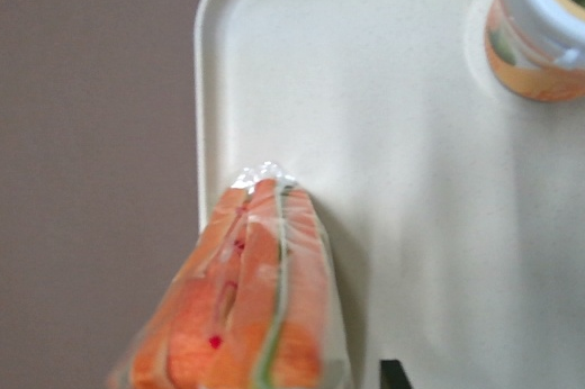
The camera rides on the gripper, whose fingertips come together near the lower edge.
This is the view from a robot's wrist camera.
For the jaws to reach the cream tray @ [419, 200], they need to travel 5 cm right, 6 cm up and 3 cm forward.
For the jaws to reach the orange-labelled cup @ [572, 19], they need to travel 6 cm right, 10 cm up and 5 cm back.
For the jaws to reach the sandwich @ [260, 334], they need to travel 0 cm left, 3 cm up and 4 cm back.
